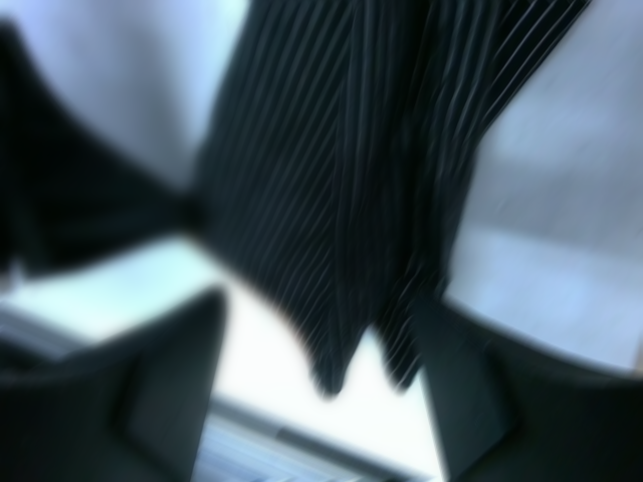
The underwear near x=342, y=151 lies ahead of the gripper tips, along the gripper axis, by 5.3 cm.
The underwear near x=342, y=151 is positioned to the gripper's right.
